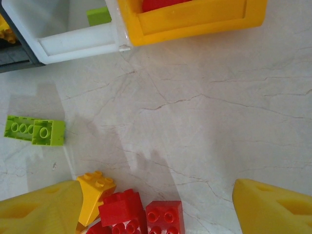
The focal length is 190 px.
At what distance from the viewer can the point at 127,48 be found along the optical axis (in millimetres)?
198

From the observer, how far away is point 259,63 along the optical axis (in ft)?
0.595

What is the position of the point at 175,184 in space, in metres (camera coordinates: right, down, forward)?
(0.022, 0.067, 0.194)

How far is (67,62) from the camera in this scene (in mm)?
261

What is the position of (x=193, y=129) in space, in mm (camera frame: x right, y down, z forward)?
(40, 12, 195)

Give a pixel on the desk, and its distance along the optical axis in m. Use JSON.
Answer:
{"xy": [205, 136], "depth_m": 0.190}

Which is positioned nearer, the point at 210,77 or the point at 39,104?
the point at 210,77

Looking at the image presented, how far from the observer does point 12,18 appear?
19.7 centimetres

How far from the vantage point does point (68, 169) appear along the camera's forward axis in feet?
0.784

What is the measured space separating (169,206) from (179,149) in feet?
0.179

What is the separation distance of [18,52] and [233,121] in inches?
10.32

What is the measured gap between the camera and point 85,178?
0.198 meters

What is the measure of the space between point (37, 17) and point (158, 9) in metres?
0.146

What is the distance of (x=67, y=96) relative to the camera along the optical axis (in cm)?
25.4

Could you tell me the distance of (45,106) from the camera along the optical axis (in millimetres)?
264

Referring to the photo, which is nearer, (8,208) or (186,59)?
(8,208)

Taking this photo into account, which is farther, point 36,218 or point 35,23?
point 35,23

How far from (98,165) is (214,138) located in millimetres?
135
